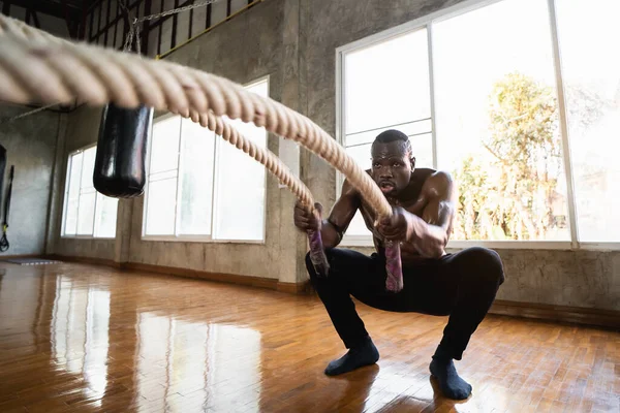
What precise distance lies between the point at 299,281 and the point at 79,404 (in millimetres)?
2907

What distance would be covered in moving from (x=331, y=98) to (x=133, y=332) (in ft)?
10.7

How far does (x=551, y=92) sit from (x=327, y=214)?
8.09ft

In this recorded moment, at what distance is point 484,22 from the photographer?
338cm

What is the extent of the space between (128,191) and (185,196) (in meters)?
3.49

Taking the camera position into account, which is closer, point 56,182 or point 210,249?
point 210,249

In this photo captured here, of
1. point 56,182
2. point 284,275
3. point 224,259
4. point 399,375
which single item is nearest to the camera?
point 399,375

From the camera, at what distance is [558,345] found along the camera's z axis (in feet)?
6.85

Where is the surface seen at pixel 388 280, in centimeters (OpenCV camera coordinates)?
(29, 28, 128)

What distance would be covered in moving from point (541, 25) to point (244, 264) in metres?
4.24

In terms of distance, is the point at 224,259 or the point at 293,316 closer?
the point at 293,316

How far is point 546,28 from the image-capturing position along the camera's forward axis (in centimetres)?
301

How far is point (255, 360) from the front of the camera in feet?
5.68

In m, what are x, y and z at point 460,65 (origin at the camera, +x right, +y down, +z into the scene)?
(1.53, -1.44, 3.50)

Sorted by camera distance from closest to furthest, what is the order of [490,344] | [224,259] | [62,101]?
[62,101], [490,344], [224,259]

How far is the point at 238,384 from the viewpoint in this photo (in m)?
1.43

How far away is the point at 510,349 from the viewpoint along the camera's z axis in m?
1.99

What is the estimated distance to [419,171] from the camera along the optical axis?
1.65m

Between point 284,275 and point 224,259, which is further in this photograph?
point 224,259

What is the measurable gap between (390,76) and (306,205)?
3336 millimetres

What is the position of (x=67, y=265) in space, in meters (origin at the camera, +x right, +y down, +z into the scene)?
(-5.42, 1.33, 7.66)

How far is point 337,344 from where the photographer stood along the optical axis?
2016 mm

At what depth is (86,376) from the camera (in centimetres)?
151
